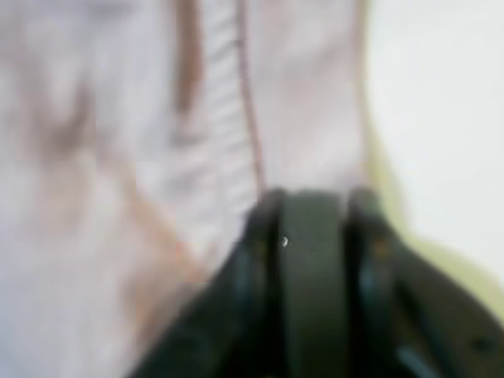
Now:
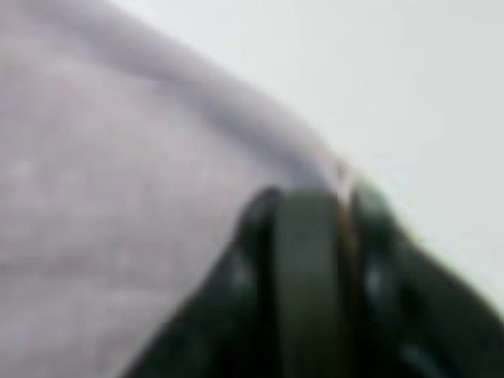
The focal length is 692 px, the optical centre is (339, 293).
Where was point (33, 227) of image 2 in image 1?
out of view
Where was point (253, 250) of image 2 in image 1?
on the gripper
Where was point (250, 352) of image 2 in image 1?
on the gripper
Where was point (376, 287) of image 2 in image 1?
on the gripper
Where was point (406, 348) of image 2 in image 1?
on the gripper
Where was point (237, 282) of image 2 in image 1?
on the gripper
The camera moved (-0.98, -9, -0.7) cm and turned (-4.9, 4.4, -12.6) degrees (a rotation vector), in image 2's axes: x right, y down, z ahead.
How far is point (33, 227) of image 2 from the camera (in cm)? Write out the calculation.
Match in image 1: out of view, so can't triangulate
Estimated depth ≈ 12.6 cm
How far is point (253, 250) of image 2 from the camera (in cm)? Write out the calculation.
Match in image 1: it moves with the camera, so can't triangulate
Estimated depth ≈ 9.9 cm
